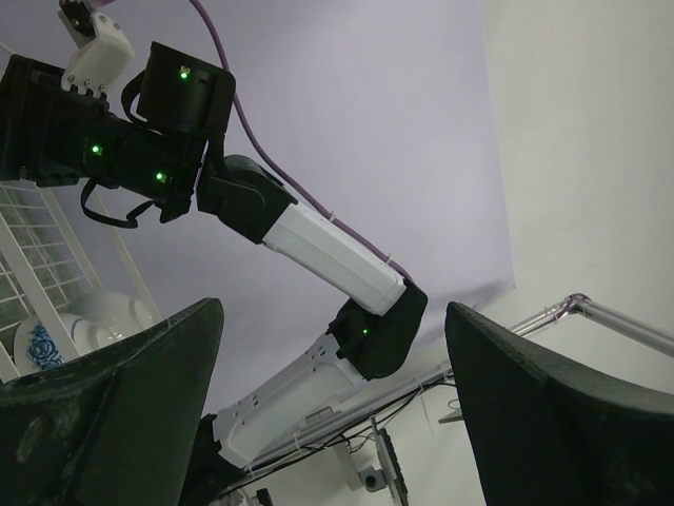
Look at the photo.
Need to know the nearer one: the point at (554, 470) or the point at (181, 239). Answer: The point at (554, 470).
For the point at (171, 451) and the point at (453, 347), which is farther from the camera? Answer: The point at (453, 347).
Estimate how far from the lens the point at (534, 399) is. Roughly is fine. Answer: Approximately 8 cm.
